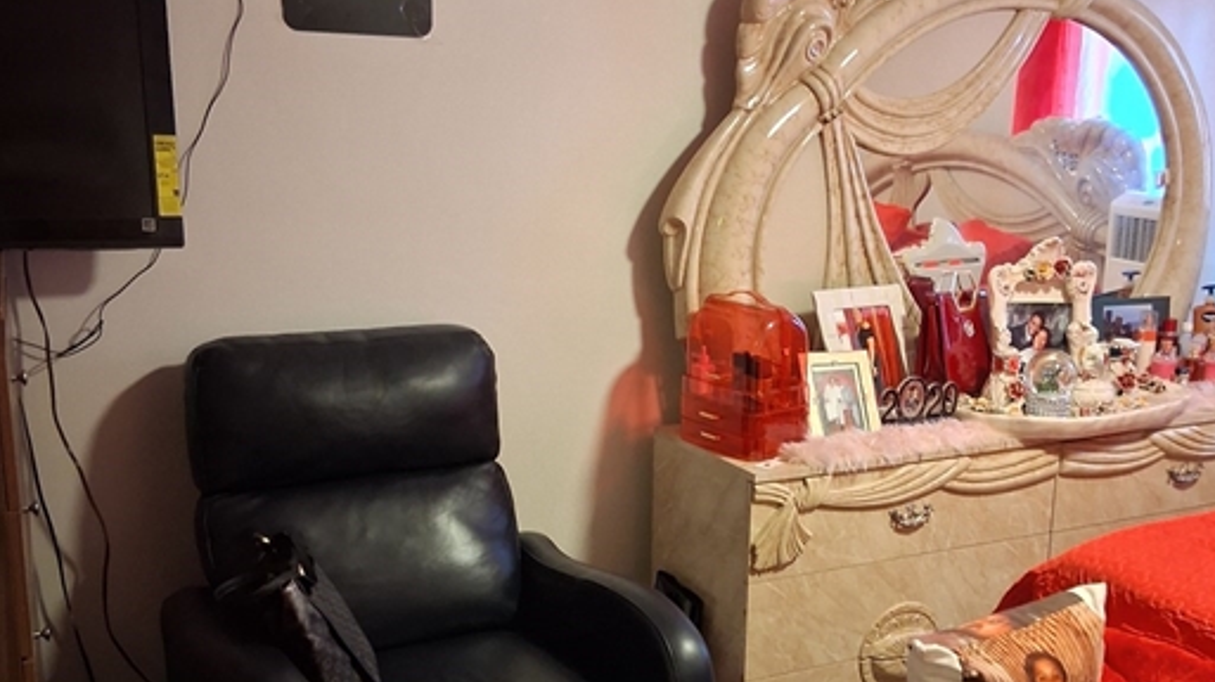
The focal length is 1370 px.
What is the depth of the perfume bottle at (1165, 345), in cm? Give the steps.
Edges: (1172, 318), (1161, 380)
Actual span ≈ 17.3 cm
Span in the image = √((1172 - 1161)² + (380 - 318)²) = 63 px
Depth = focal length · actual span / span in the image = 1370 · 17.3 / 63 = 376.2 cm
